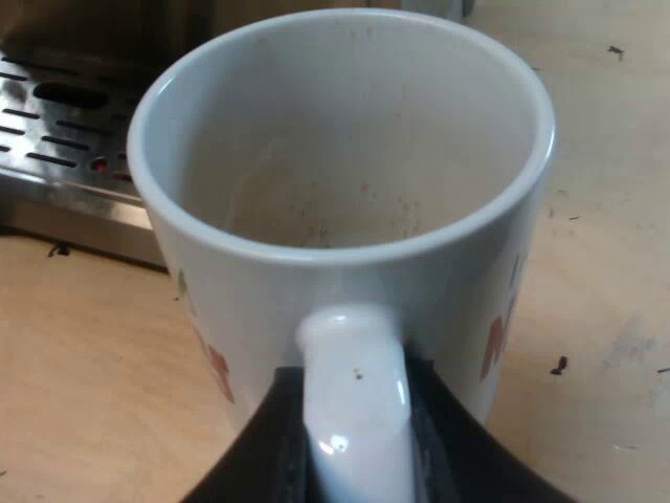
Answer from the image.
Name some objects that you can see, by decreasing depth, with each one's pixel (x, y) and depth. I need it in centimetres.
- silver espresso machine: [74, 73], 44.4 cm
- small black debris: [61, 248], 42.0 cm

